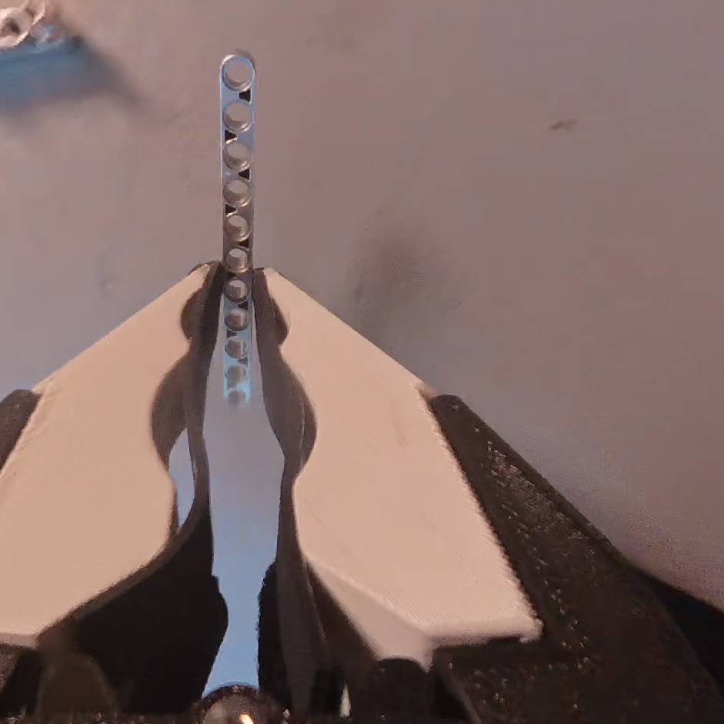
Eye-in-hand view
Point x=125, y=592 lies at a distance from the thin silver perforated beam at x=237, y=178 of about 9.6 cm.
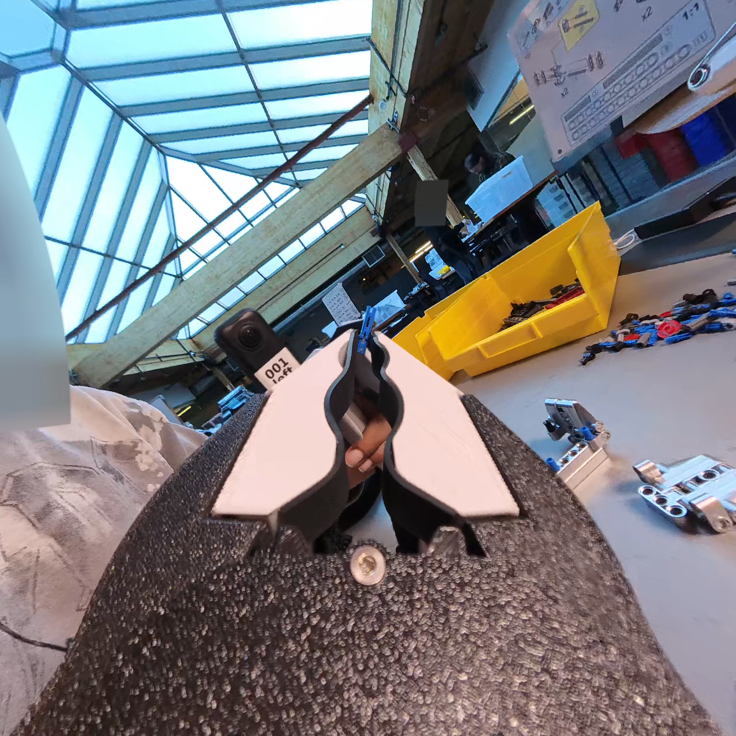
Point x=213, y=60 lies at a distance from point x=597, y=446 of about 581.1 cm.
